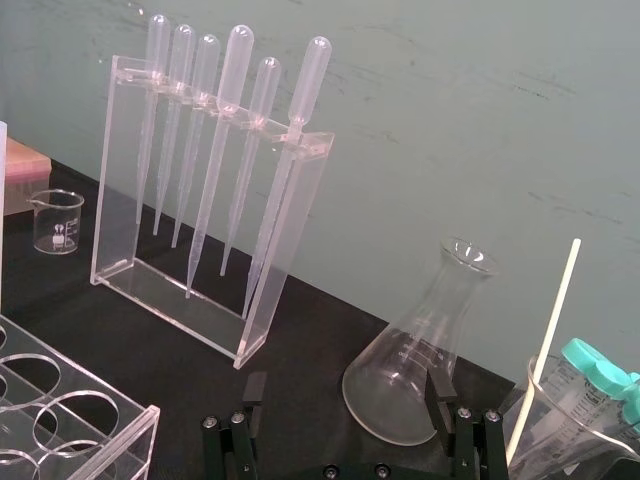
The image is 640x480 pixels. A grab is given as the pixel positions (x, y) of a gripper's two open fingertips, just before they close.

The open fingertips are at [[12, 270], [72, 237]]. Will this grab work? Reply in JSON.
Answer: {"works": false, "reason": "finger_hits_object"}

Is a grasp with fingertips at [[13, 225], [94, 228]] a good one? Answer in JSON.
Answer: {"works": true}

